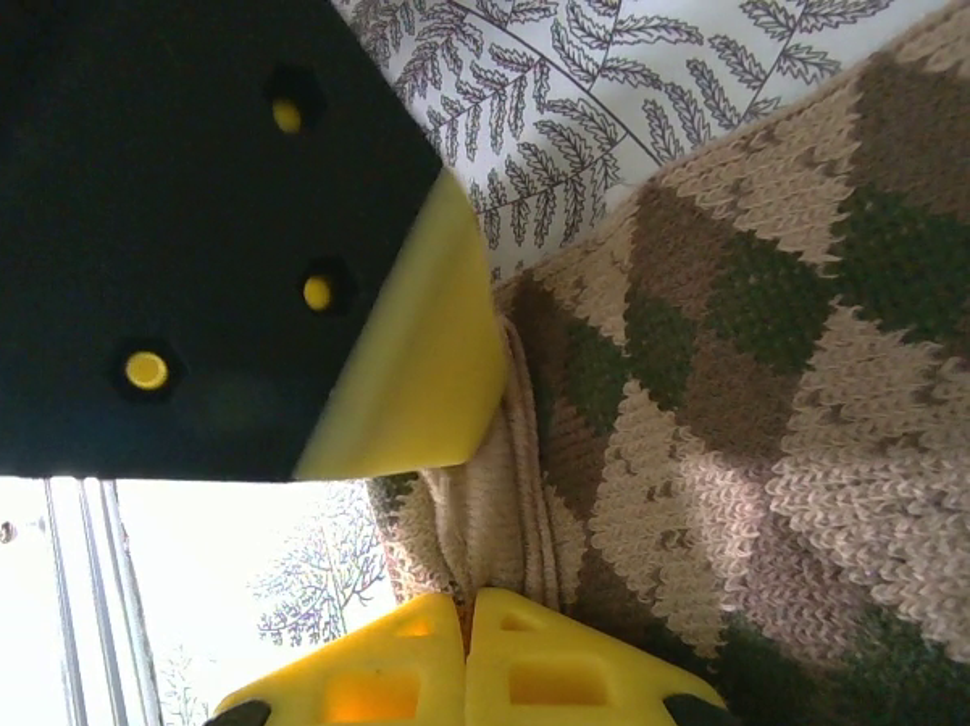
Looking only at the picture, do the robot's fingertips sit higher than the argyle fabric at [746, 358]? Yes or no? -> no
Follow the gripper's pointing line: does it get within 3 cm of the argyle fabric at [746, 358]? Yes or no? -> no
